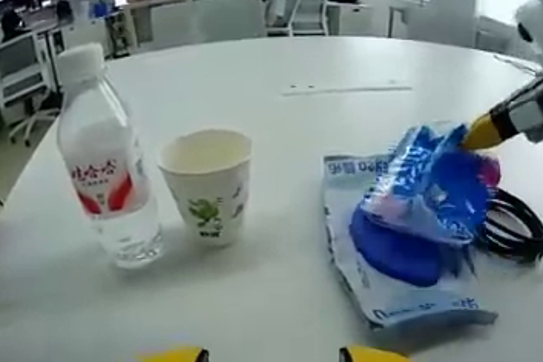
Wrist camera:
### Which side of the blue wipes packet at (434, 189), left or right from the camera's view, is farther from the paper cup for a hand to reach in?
right

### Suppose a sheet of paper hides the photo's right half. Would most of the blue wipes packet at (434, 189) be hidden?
yes

